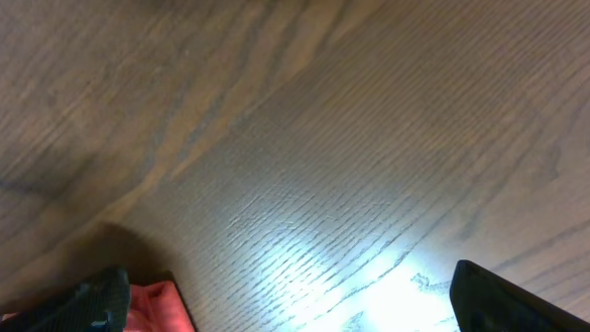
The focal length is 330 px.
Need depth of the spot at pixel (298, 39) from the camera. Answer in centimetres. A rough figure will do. The camera is 23 centimetres from the spot at pixel (298, 39).
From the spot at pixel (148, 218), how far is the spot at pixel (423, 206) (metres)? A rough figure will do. Around 0.21 metres.
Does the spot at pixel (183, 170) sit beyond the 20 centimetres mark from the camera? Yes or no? Yes.
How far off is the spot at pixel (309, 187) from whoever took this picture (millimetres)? The camera is 250 millimetres from the spot at pixel (309, 187).
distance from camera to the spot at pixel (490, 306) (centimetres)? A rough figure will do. Approximately 8 centimetres.
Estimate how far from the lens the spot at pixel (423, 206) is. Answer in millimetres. I'd say 253 millimetres.
